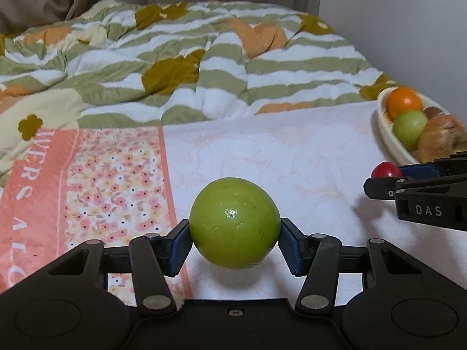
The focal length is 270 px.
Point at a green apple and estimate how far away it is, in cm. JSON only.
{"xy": [235, 219], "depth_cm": 12.5}
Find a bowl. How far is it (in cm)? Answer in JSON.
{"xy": [404, 158], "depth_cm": 27.4}
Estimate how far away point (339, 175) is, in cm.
28.2
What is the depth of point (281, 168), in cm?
27.9
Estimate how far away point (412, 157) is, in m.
0.281
